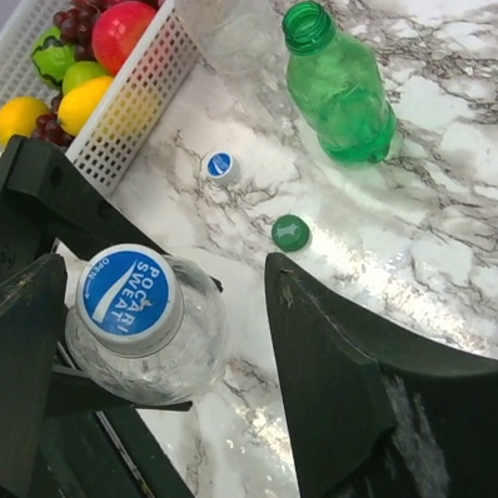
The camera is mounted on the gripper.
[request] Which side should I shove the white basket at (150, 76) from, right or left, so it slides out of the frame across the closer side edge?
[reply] right
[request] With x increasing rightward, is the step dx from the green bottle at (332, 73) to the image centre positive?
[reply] no
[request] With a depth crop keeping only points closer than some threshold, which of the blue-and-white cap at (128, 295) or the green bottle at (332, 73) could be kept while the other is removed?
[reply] the blue-and-white cap
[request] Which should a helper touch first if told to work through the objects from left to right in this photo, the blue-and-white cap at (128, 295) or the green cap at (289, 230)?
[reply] the blue-and-white cap
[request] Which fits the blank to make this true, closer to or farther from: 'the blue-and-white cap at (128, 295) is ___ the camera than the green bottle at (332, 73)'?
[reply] closer to
